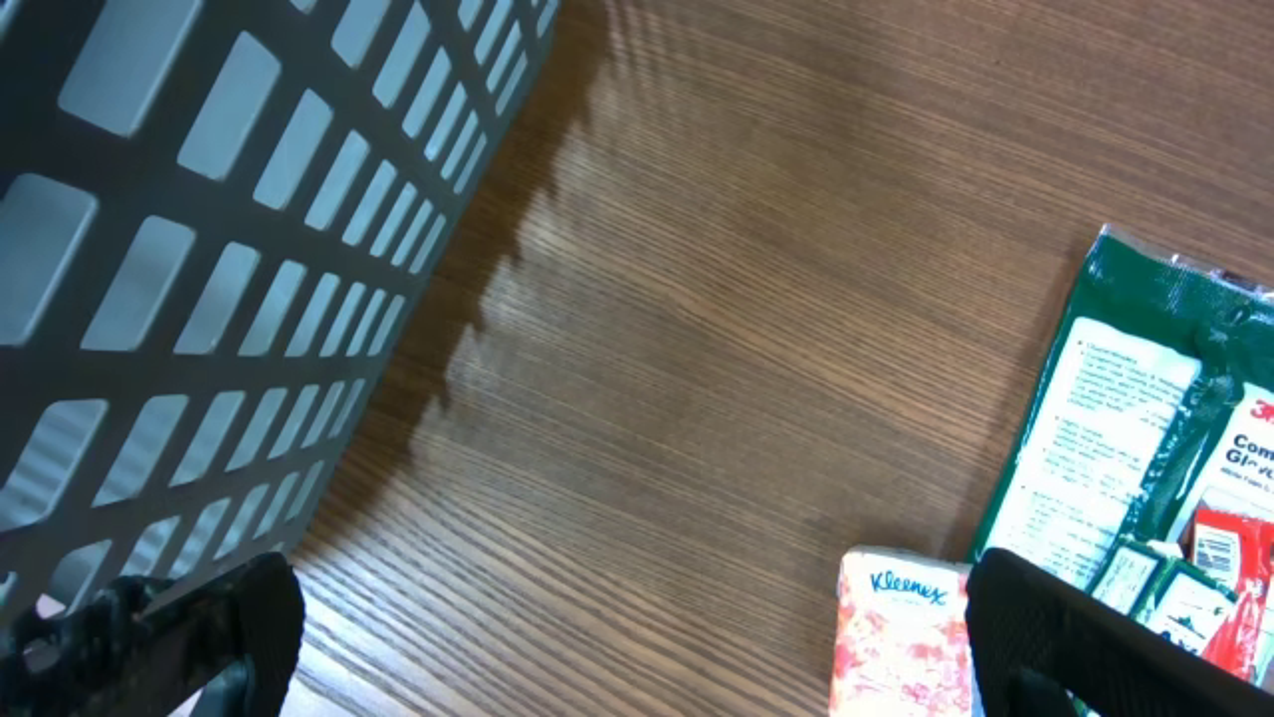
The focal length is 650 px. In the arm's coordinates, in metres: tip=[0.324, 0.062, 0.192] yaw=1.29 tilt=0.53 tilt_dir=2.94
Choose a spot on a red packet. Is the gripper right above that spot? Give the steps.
Red packet: pixel (1231, 538)
Going straight down, the gripper lands at: (656, 466)
Offset right in the image ≈ 0.239 m
Offset up in the image ≈ -0.026 m
Image right, in the arm's axes = (cos(yaw), sin(yaw)) = (cos(1.29), sin(1.29)) = (0.277, 0.961)
Image up, in the arm's axes = (-sin(yaw), cos(yaw)) = (-0.961, 0.277)
Move = offset right · image right + offset up · image up = 0.239 · (0.277, 0.961) + (-0.026) · (-0.961, 0.277) = (0.091, 0.222) m
New position = tip + move = (0.324, 0.062) + (0.091, 0.222) = (0.415, 0.284) m
Distance to move = √(0.091² + 0.222²) = 0.240 m
Lined up (within 0.02 m)? 0.240 ≥ 0.02, so no
